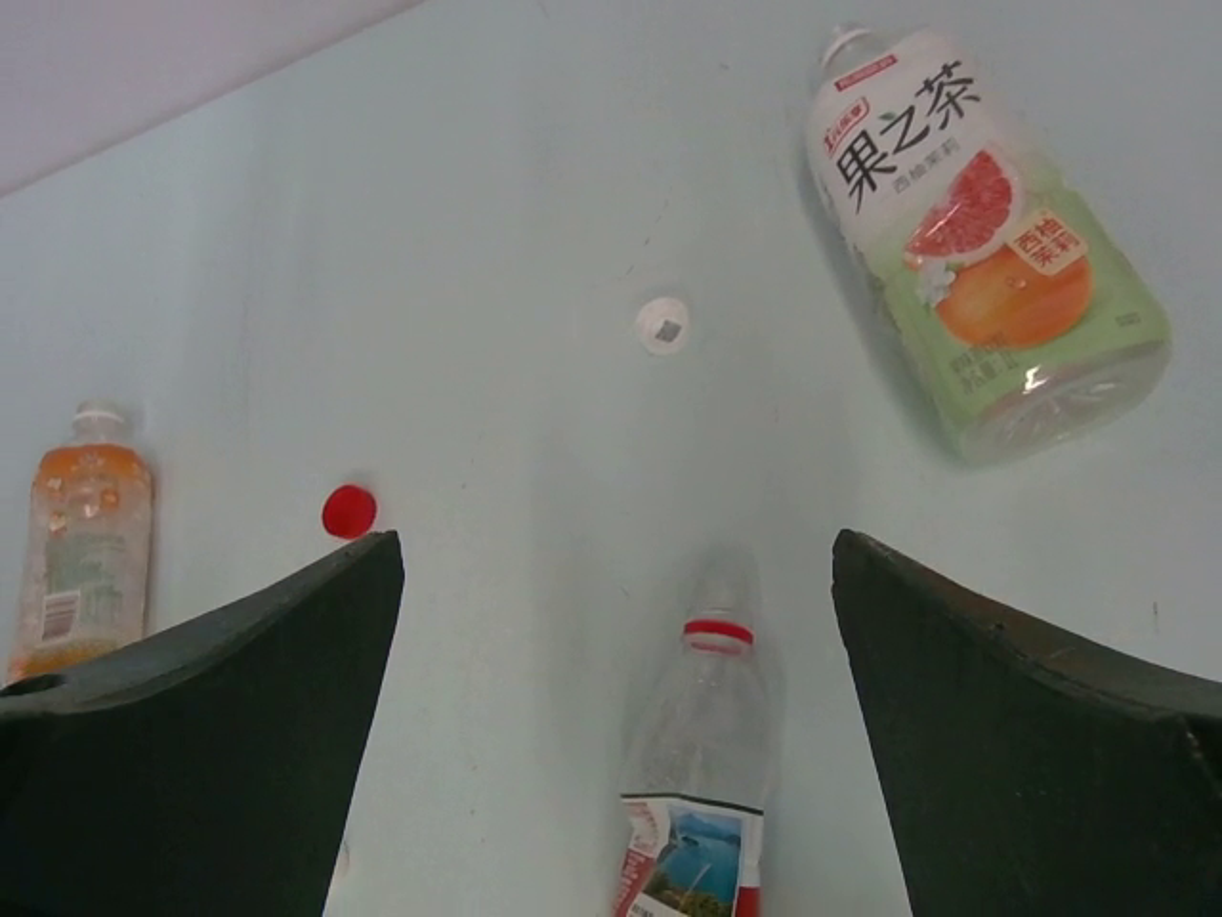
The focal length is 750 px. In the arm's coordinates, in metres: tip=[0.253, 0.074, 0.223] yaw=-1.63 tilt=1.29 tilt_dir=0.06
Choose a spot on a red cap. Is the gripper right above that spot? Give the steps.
Red cap: at (350, 511)
Going straight down, the gripper lands at: (804, 663)
Gap right in the image ≈ -0.254 m
Gap up in the image ≈ 0.098 m
Image right, in the arm's axes = (cos(yaw), sin(yaw)) = (cos(-1.63), sin(-1.63)) = (-0.059, -0.998)
Image up, in the arm's axes = (-sin(yaw), cos(yaw)) = (0.998, -0.059)
Move = gap right × image right + gap up × image up = -0.254 × (-0.059, -0.998) + 0.098 × (0.998, -0.059) = (0.113, 0.248) m
Goal = tip + move = (0.253, 0.074) + (0.113, 0.248) = (0.366, 0.322) m
Distance to move = √(0.113² + 0.248²) = 0.273 m
Lined up (within 0.02 m)? 0.273 ≥ 0.02, so no
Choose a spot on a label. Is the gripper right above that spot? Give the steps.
Label: at (694, 849)
Going straight down, the gripper lands at: (804, 663)
Gap right in the image ≈ -0.036 m
Gap up in the image ≈ -0.070 m
Image right, in the arm's axes = (cos(yaw), sin(yaw)) = (cos(-1.63), sin(-1.63)) = (-0.059, -0.998)
Image up, in the arm's axes = (-sin(yaw), cos(yaw)) = (0.998, -0.059)
Move = gap right × image right + gap up × image up = -0.036 × (-0.059, -0.998) + (-0.070) × (0.998, -0.059) = (-0.068, 0.040) m
Goal = tip + move = (0.253, 0.074) + (-0.068, 0.040) = (0.185, 0.114) m
Distance to move = √((-0.068)² + 0.040²) = 0.079 m
Lined up (within 0.02 m)? 0.079 ≥ 0.02, so no
